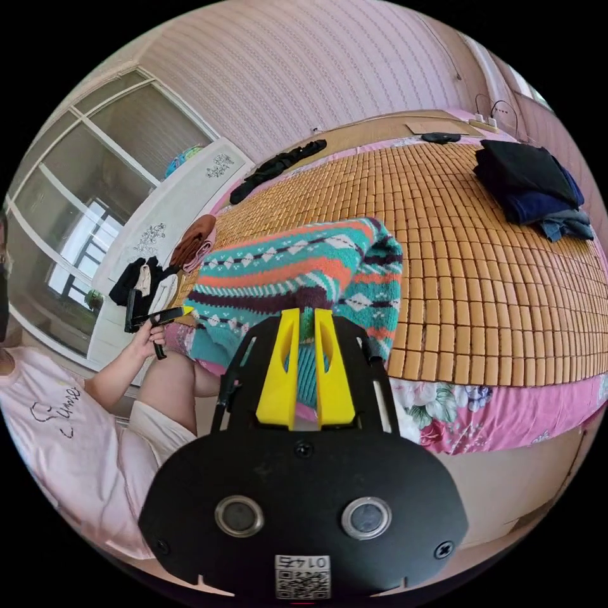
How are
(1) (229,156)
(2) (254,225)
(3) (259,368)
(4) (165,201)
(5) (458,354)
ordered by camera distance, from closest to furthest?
(3) (259,368) < (5) (458,354) < (2) (254,225) < (4) (165,201) < (1) (229,156)

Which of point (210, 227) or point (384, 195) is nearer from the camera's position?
point (384, 195)

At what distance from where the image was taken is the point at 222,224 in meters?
0.929

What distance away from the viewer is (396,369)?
0.705 ft

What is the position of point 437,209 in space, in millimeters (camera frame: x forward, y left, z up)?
(279, -283, 214)

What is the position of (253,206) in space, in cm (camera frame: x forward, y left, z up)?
(79.1, 26.6, 52.3)

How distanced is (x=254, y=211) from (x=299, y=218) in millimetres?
354

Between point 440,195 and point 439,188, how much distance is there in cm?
3.5

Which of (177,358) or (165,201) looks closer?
(177,358)

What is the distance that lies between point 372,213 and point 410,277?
0.668 feet

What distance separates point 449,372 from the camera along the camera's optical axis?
176mm

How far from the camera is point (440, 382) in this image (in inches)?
7.08

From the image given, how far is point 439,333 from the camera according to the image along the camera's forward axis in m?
0.205

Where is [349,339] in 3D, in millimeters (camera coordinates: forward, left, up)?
(91, -23, -15)

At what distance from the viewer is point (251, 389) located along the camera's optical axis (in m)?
0.068

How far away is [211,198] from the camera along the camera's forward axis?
1.243 meters

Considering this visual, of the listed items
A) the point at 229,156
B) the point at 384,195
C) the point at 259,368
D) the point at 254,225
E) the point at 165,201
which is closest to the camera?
the point at 259,368

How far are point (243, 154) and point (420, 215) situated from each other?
2.079 metres

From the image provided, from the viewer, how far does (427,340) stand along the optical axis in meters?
0.208

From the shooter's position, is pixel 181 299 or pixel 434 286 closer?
pixel 434 286

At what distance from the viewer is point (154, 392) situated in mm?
357

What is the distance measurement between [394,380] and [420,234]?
0.267 metres

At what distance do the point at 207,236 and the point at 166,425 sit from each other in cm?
85.0
